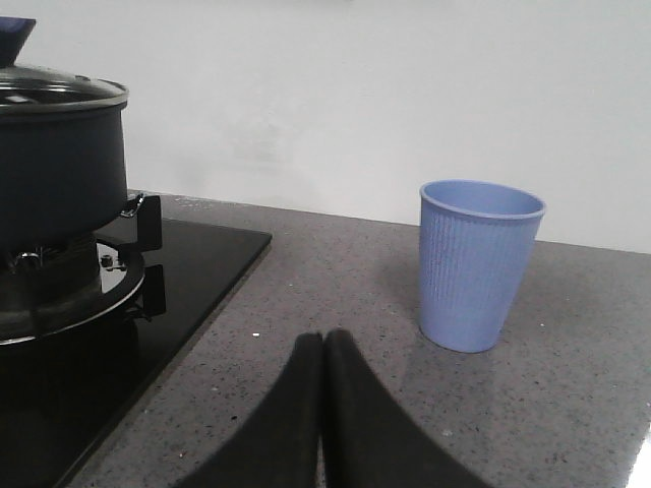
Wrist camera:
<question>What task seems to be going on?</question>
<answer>Possibly reaching toward something on a kitchen counter</answer>
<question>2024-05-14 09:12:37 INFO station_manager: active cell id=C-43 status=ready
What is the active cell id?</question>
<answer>The active cell id is C-43.</answer>
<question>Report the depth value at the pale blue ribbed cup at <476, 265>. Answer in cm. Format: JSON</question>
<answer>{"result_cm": 31.3}</answer>
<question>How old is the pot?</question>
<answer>The photo can't show how old the pot is.</answer>
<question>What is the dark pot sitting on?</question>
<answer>A stove burner</answer>
